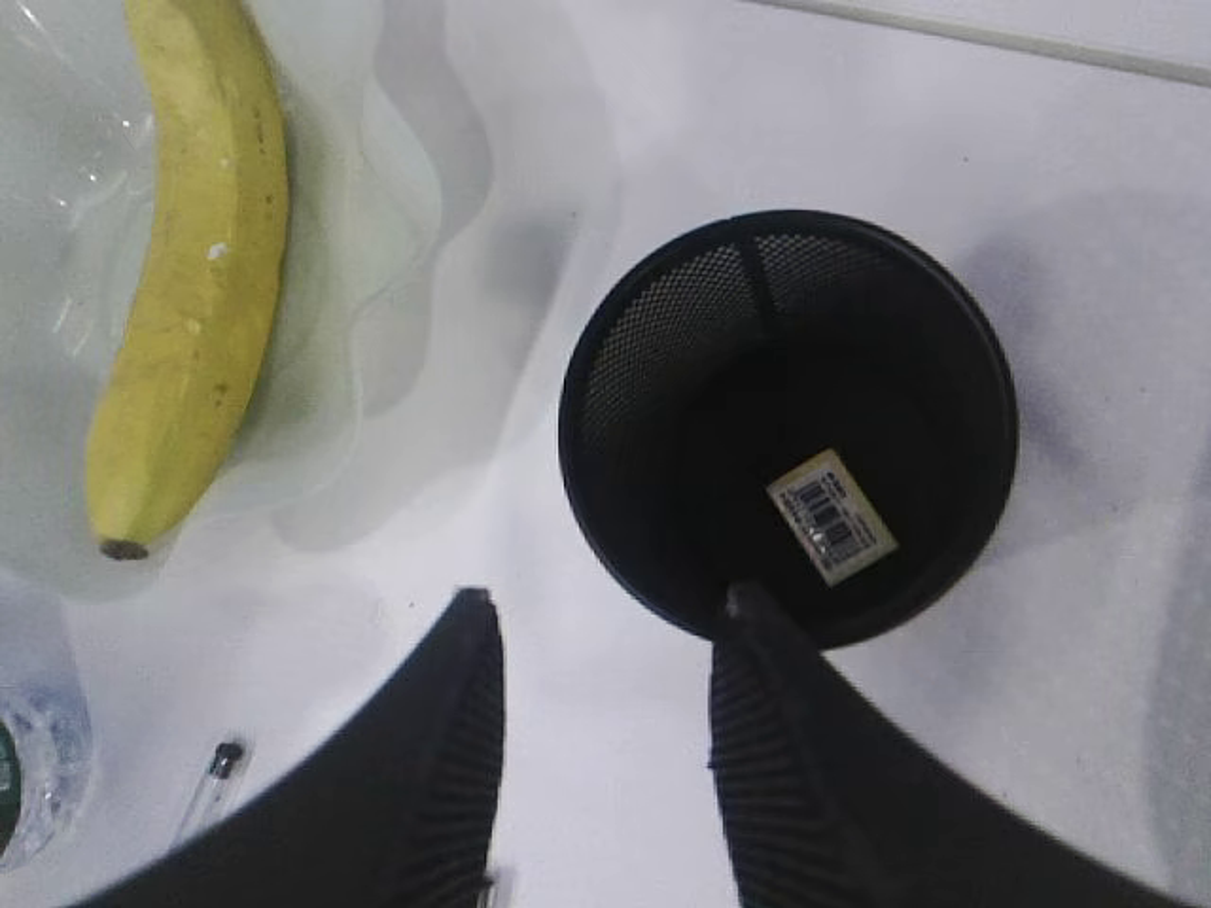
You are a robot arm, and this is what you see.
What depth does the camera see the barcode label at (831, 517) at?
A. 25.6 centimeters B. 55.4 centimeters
A
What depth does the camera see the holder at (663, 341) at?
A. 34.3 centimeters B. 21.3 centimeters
B
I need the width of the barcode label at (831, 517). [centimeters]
2.2 centimeters
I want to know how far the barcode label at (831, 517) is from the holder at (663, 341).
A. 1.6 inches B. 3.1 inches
B
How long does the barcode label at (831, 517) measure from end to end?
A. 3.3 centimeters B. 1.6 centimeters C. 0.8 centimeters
A
